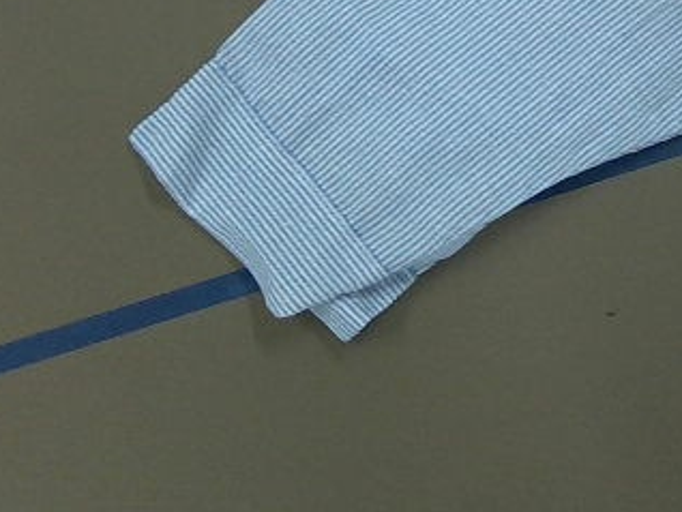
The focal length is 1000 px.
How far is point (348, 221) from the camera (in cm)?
37.6
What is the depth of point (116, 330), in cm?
37.1
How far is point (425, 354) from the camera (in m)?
0.385
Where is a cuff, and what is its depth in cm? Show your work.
Location: (204, 144)
Endpoints: (169, 99), (333, 297)
Span in pixels = √((333 - 169)² + (297 - 99)²) = 257 px
Real span ≈ 9.7 cm
Distance = focal length × real span / span in pixels = 1000 × 9.7 / 257 = 37.7 cm
